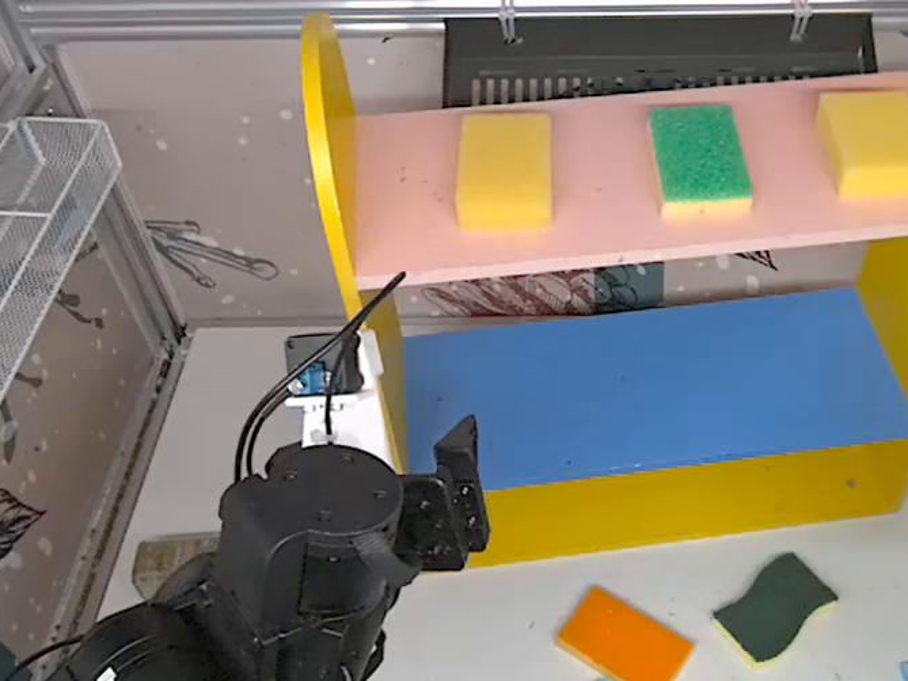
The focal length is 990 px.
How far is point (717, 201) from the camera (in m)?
0.729
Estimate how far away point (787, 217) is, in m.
0.744
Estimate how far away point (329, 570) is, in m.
0.409
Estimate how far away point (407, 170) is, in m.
0.776
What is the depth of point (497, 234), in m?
0.728
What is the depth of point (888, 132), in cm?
76.0
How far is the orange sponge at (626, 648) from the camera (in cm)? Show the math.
Real size ≈ 12.3 cm
Opposite edges: (569, 615), (682, 680)
Size in pixels = √((682 − 569)² + (680 − 615)²) = 130 px
Distance = focal length × real size ÷ size in pixels = 990 × 12.3 ÷ 130 = 93.7 cm
